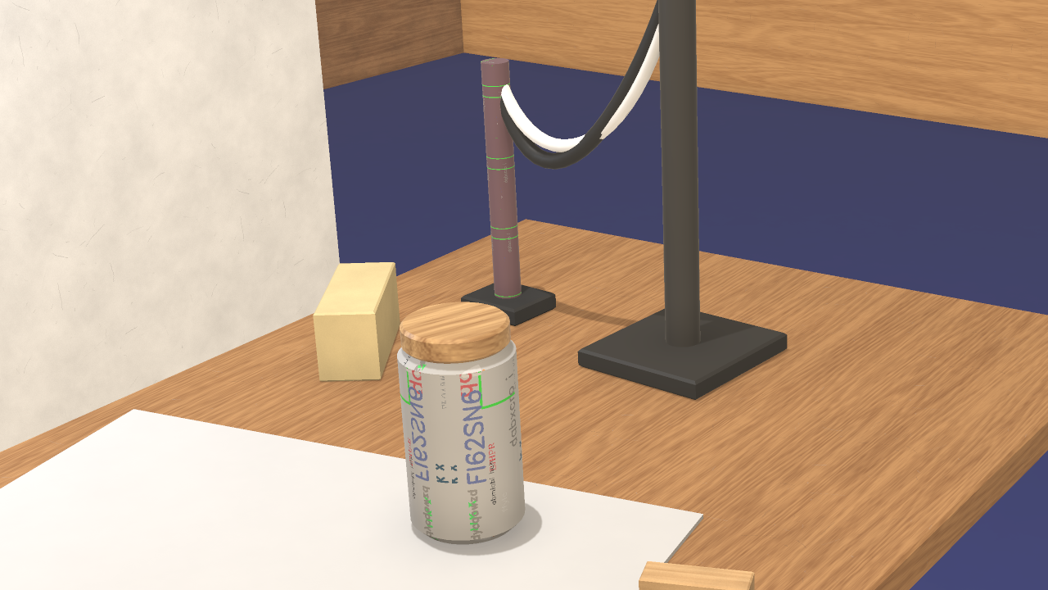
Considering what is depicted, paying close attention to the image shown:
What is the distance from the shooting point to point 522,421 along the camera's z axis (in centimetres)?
115.5

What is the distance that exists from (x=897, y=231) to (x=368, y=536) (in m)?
2.745

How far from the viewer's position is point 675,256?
120.7 centimetres

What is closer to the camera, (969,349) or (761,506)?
(761,506)

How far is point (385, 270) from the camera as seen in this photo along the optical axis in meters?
1.305

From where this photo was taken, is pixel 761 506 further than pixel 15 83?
No

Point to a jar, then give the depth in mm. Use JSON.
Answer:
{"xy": [461, 422], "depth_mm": 951}

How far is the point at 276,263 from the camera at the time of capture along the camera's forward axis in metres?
1.726

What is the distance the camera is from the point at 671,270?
121.3cm

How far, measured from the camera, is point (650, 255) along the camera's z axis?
1.481 m

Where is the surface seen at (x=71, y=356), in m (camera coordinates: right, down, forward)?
(-0.426, 0.058, 1.532)

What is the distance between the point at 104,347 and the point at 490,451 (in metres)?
0.711

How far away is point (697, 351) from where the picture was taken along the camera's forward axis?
4.010 ft

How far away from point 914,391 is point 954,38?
3352mm

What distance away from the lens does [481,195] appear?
13.092 ft

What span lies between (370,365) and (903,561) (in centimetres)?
45.3

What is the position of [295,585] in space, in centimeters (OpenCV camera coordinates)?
(-13.3, 16.9, 95.0)

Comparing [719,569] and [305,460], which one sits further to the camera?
[305,460]
